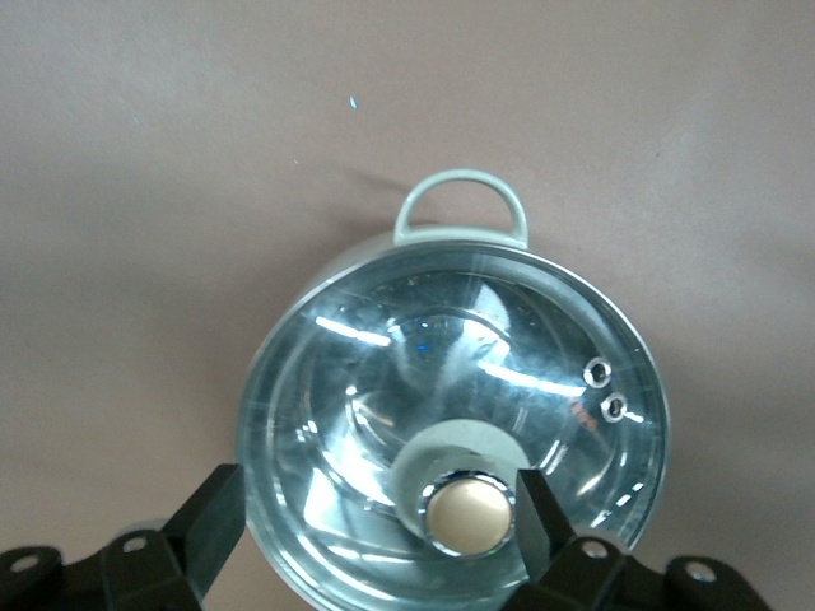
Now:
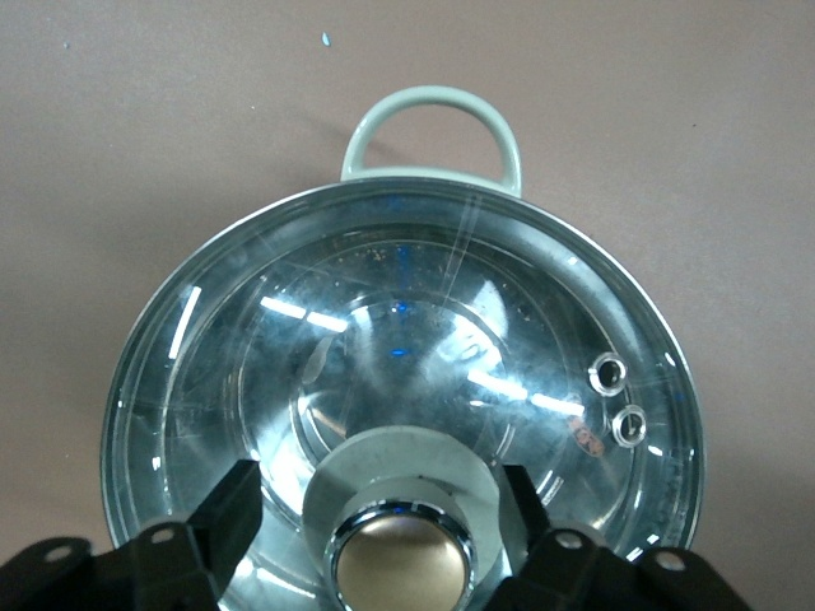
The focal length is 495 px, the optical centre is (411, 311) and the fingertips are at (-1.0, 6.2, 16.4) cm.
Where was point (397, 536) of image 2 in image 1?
[463, 493]
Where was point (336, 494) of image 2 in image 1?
[413, 470]
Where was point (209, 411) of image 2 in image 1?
[288, 420]
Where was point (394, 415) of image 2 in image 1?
[430, 407]
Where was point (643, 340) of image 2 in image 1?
[623, 347]
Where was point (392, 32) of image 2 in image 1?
[408, 93]
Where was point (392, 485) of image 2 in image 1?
[455, 460]
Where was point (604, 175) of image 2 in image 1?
[587, 199]
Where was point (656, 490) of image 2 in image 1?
[637, 451]
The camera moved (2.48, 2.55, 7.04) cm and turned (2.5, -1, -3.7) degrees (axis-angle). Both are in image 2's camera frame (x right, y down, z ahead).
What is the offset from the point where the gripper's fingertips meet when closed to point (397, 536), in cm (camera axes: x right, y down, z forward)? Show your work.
In image 1: (463, 493)
Lens distortion: small
Without the rotation = (463, 493) rotated by (-2.5, 1, 3.7) degrees = (460, 522)
Shift in x = 460 - 397 = 63 px
Pixels from centre = 460 - 411 = 49 px
Depth = (focal length · move right - pixels from centre · move ahead) / shift = (495 · 2.48 - 49 · 7.04) / 63 = (1227.6 - 344.96) / 63 = 882.64 / 63 = 14.0 cm
Right of the camera = (x - centre x) · depth / focal length = (397 - 411) · 14.0 / 495 = -0.4 cm
Down from the camera = (y - centre y) · depth / focal length = (536 - 311) · 14.0 / 495 = 6.4 cm
Offset = (right, down, depth) - fingertips = (-0.4, 6.4, 14.0) - (-1.0, 6.2, 16.4) = (0.6, 0.2, -2.4) cm
Between the fingers? yes
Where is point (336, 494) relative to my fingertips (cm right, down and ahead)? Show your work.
In image 1: (413, 470)
Lens distortion: small
Without the rotation = (413, 470) rotated by (-2.5, 1, 3.7) degrees = (411, 494)
Shift in x = 411 - 336 = 75 px
Pixels from centre = 411 - 411 = 0 px
Depth = (focal length · move right - pixels from centre · move ahead) / shift = (495 · 2.48 - 0 · 7.04) / 75 = (1227.6 - 0) / 75 = 1227.6 / 75 = 16.4 cm
Right of the camera = (x - centre x) · depth / focal length = (336 - 411) · 16.4 / 495 = -2.5 cm
Down from the camera = (y - centre y) · depth / focal length = (494 - 311) · 16.4 / 495 = 6.1 cm
Offset = (right, down, depth) - fingertips = (-2.5, 6.1, 16.4) - (-1.0, 6.2, 16.4) = (-1.5, -0.1, 0.0) cm
Between the fingers? yes
